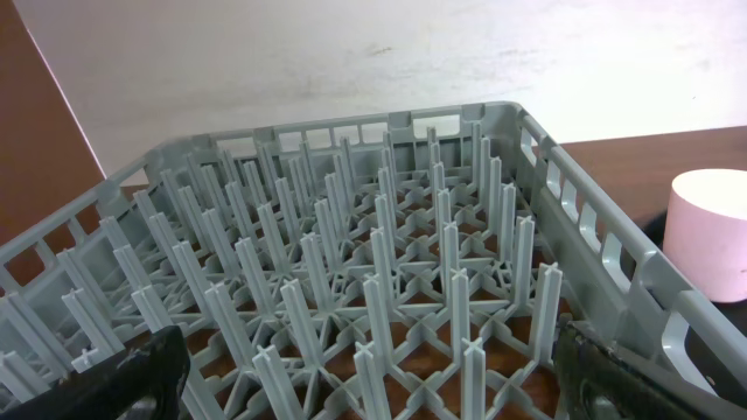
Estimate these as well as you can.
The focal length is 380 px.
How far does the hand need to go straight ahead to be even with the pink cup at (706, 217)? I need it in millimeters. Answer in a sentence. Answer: Measured along the approach axis, the fingertips are short of the pink cup at (706, 217) by 163 mm.
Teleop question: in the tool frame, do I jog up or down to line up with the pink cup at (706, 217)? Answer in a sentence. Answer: For pointing at the pink cup at (706, 217), the required vertical shift in the tool frame is down.
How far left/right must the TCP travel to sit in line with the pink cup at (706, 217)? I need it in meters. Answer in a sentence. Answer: The TCP must translate sideways to align with the pink cup at (706, 217), by 0.233 m right.
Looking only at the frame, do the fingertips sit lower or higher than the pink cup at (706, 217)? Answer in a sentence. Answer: The fingertips are lower in the frame.
